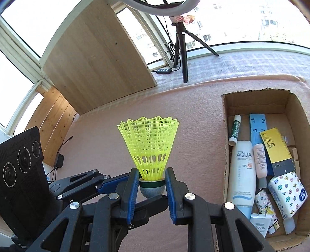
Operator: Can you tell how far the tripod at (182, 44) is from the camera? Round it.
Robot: about 33 cm
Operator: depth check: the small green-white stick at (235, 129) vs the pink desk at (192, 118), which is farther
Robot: the pink desk
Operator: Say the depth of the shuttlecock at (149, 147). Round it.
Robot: about 12 cm
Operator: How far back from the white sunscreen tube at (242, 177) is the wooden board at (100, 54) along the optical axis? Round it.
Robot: about 25 cm
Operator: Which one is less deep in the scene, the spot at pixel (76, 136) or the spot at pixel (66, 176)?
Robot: the spot at pixel (66, 176)
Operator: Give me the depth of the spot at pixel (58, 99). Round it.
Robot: about 68 cm
